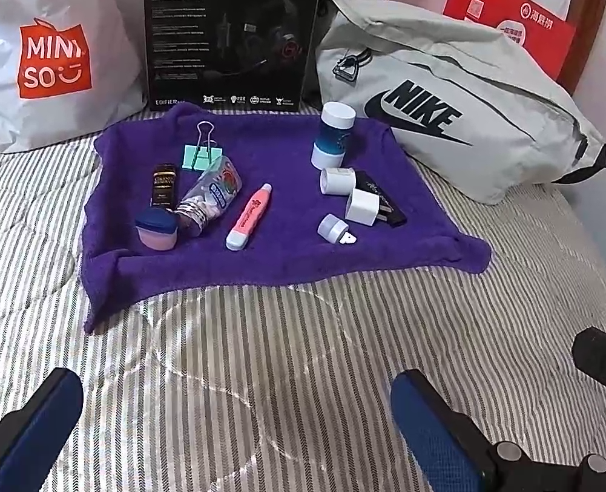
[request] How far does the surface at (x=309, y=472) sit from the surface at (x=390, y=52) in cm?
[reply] 46.7 centimetres.
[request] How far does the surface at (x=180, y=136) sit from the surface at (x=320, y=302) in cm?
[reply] 24.2 centimetres.
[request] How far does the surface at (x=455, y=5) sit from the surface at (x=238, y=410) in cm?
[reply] 60.8 centimetres.
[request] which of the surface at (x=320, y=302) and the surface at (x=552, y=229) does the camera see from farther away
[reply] The surface at (x=552, y=229).
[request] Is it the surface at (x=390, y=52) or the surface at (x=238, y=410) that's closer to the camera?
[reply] The surface at (x=238, y=410).
